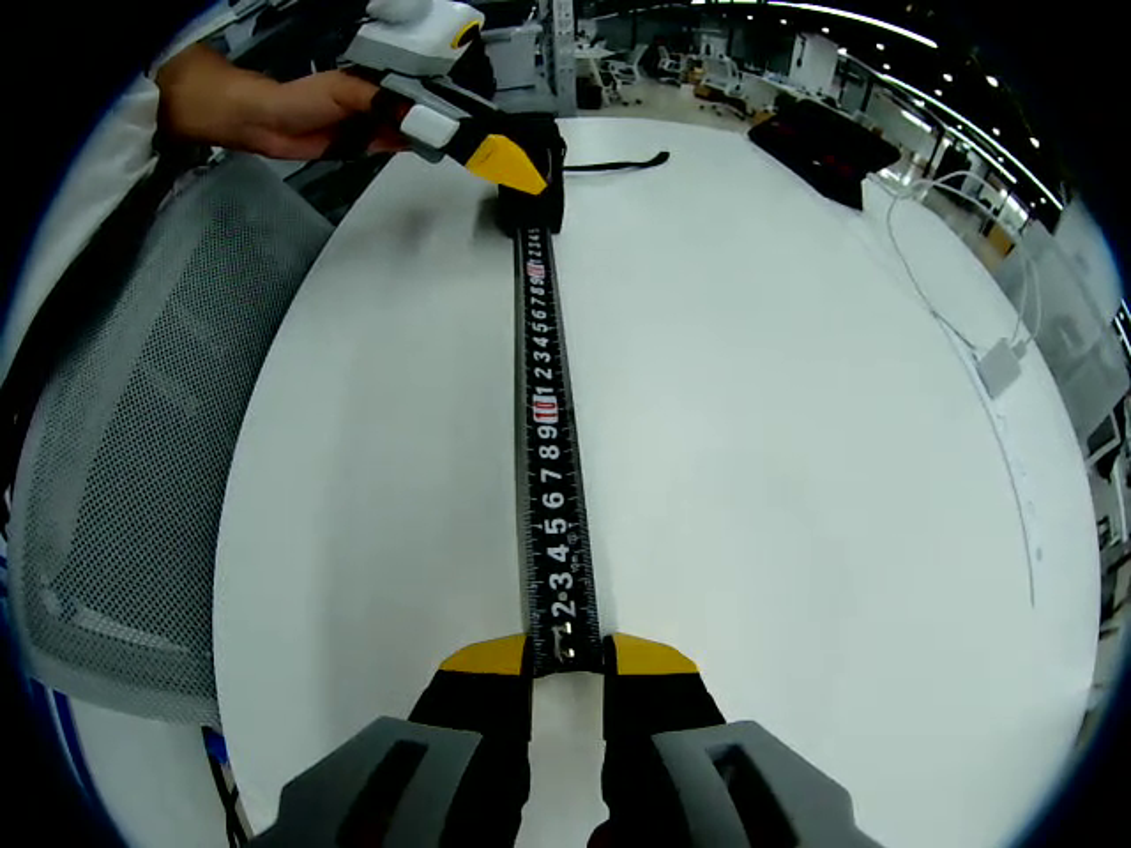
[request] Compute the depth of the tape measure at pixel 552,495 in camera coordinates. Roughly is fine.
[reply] 13 centimetres
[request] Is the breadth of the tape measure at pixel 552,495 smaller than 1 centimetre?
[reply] Nope
